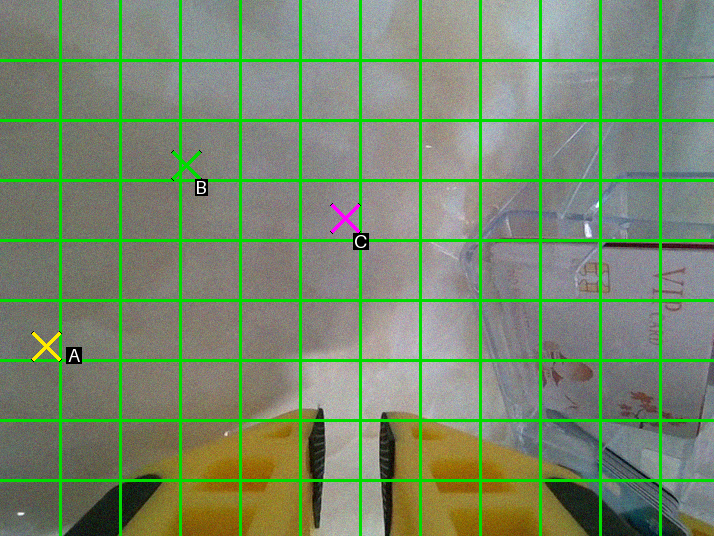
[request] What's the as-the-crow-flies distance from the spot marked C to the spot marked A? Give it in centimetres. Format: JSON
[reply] {"estimate_cm": 6}
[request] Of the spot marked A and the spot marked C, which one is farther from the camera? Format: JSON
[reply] {"estimate": "spot marked C"}
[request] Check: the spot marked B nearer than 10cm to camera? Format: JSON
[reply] {"estimate": true}
